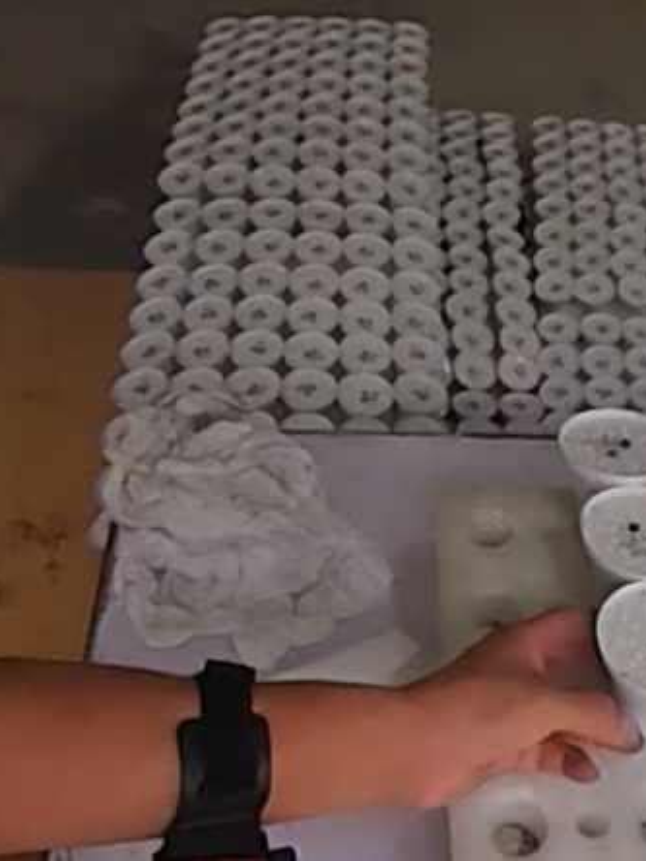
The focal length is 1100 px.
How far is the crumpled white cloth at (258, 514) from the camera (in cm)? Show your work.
Edges: (127, 410), (297, 649)
Real size ≈ 20.3 cm
Size in pixels = sqrt((297 - 127)^2 + (649 - 410)^2) = 293 px
Distance from the camera = focal length * real size / size in pixels = 1100 * 20.3 / 293 = 76.2 cm
